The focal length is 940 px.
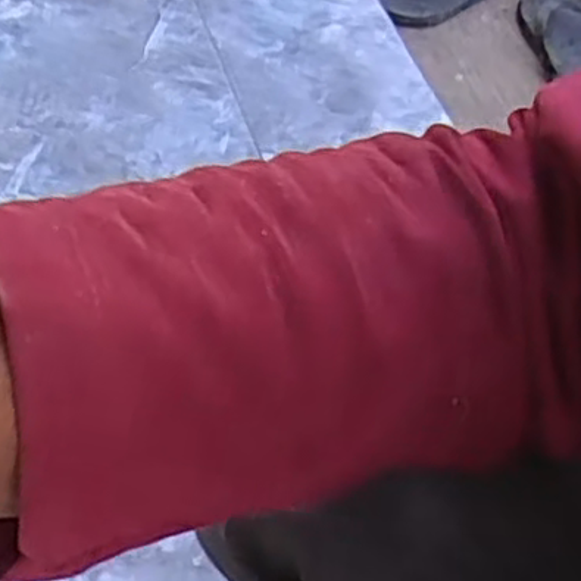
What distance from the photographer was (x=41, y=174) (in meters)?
0.949

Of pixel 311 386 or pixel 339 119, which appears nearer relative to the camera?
pixel 311 386

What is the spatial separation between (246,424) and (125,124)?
804 mm

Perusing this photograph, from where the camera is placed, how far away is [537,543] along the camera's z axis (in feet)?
1.056

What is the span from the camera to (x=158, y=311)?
0.199 meters

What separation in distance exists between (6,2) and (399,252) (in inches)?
39.53

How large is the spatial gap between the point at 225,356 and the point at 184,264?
22 millimetres

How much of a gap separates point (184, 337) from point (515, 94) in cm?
94.0

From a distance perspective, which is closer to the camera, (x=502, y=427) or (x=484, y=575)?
(x=502, y=427)

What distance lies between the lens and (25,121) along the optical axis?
3.258ft

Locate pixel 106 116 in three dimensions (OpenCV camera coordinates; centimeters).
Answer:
(-18.9, -18.0, 98.4)

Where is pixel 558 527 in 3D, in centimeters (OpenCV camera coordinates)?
(9.3, 8.2, 32.3)

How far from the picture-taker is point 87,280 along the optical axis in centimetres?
19.3

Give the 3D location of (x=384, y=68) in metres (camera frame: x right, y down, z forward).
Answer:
(0.101, -0.239, 0.997)

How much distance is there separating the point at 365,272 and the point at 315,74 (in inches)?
32.01

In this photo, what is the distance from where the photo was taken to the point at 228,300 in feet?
0.687

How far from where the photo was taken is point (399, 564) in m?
0.309

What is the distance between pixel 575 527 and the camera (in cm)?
32.5

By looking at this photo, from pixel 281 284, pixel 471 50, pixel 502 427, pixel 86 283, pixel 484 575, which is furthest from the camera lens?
pixel 471 50

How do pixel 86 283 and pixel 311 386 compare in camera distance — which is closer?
pixel 86 283

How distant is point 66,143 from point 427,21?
1.454 ft

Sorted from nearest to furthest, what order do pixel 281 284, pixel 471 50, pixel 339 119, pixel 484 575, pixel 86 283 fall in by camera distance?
pixel 86 283 < pixel 281 284 < pixel 484 575 < pixel 339 119 < pixel 471 50

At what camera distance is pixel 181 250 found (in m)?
0.210
